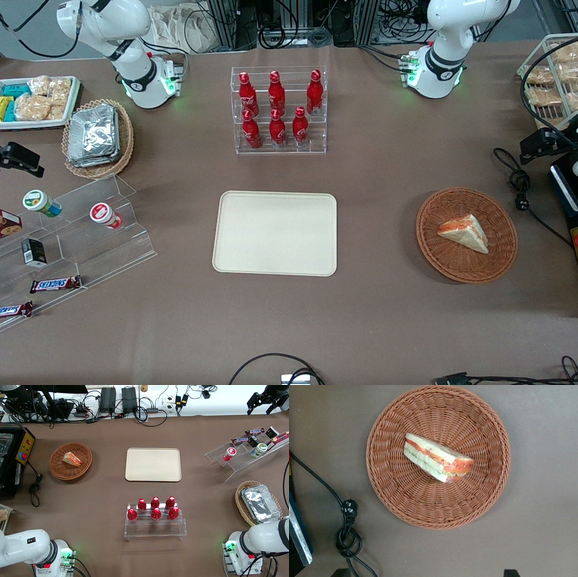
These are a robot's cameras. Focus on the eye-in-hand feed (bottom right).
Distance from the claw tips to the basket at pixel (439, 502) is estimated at 42 centimeters.
